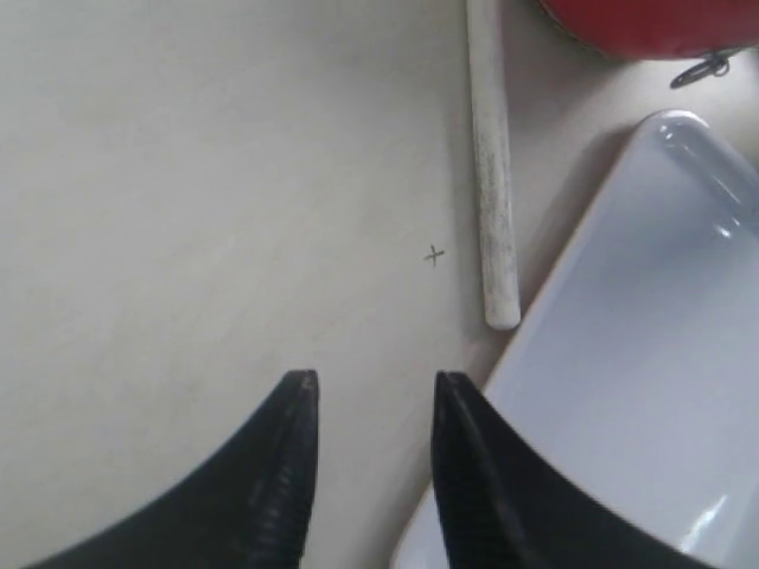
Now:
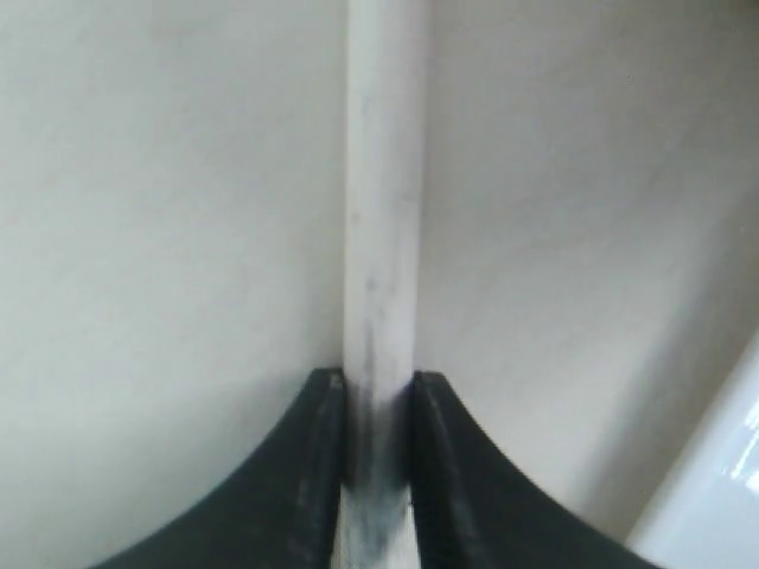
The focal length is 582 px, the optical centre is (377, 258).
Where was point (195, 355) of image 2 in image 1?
[357, 140]
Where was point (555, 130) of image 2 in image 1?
[528, 77]
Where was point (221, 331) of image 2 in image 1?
[372, 131]
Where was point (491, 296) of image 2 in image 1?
[494, 147]
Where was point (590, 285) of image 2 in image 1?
[535, 152]
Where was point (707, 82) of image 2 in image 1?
[584, 74]
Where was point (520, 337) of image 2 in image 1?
[504, 171]
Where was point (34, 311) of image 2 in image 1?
[286, 95]
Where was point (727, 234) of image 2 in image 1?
[589, 143]
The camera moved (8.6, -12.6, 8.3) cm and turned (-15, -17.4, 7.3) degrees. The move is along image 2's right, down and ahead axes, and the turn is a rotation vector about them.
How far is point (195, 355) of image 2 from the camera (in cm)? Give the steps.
Same point in image 1: (357, 140)
Lens distortion: small
Without the rotation = (357, 140) rotated by (15, 17.4, -7.3) degrees = (517, -48)
Shift in y = -48 - 355 = -403 px
Pixels from centre = -48 - 258 = -306 px
Depth = (focal length * move down - pixels from centre * move ahead) / shift = (582 * (-12.6) - (-306) * 8.3) / (-403) = (-7333.2 - (-2539.8)) / (-403) = -4793.4 / (-403) = 11.9 cm
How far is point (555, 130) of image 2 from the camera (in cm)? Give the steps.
Same point in image 1: (528, 77)
Lens distortion: small
Without the rotation = (528, 77) rotated by (15, 17.4, -7.3) degrees = (736, -192)
Shift in y = -192 - 130 = -322 px
Pixels from centre = -192 - 258 = -450 px
Depth = (focal length * move down - pixels from centre * move ahead) / shift = (582 * (-12.6) - (-450) * 8.3) / (-322) = (-7333.2 - (-3735)) / (-322) = -3598.2 / (-322) = 11.2 cm
